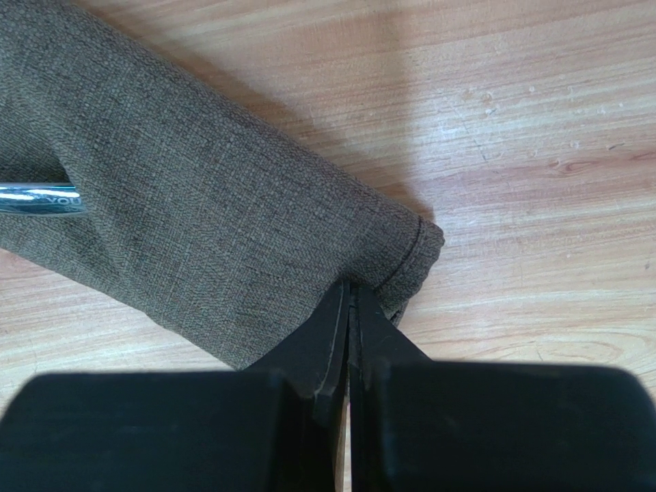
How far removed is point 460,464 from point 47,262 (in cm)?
17.8

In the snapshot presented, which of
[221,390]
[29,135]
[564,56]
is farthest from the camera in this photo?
[29,135]

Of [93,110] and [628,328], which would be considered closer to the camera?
[93,110]

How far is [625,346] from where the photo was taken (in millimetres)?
171

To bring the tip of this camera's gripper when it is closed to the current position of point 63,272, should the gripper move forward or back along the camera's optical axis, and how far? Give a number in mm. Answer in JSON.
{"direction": "forward", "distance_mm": 21}

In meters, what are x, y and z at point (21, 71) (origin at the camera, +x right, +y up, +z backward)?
(-0.094, 0.054, -0.138)

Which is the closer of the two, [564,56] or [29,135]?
[564,56]

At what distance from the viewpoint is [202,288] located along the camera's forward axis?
15.7 centimetres

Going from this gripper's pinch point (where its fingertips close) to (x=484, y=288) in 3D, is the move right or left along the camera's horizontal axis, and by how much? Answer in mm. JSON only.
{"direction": "right", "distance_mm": 53}

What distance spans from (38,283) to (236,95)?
0.373 feet

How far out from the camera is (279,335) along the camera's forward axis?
160 mm

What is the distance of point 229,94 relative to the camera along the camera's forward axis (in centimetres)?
14.6

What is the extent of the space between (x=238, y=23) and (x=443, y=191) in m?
0.086

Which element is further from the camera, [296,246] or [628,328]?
[628,328]

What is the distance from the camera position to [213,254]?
152 mm

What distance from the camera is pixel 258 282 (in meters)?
0.153

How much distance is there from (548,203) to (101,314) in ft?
0.589

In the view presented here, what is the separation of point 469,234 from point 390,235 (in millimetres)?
37

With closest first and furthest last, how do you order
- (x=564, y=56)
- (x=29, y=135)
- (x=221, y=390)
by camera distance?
(x=221, y=390) < (x=564, y=56) < (x=29, y=135)

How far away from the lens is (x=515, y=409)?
0.032 m

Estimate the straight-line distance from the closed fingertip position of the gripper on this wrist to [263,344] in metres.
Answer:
0.038

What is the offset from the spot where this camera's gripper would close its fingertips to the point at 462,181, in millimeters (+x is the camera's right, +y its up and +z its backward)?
(40, 39, -1)

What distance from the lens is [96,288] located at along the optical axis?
0.171 metres

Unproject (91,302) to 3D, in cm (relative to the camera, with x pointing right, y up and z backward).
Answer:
(-9.6, -2.3, -18.3)

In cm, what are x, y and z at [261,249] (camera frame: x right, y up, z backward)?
(-2.2, -0.1, -14.8)

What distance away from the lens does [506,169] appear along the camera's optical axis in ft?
0.483

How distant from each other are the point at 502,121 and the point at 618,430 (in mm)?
129
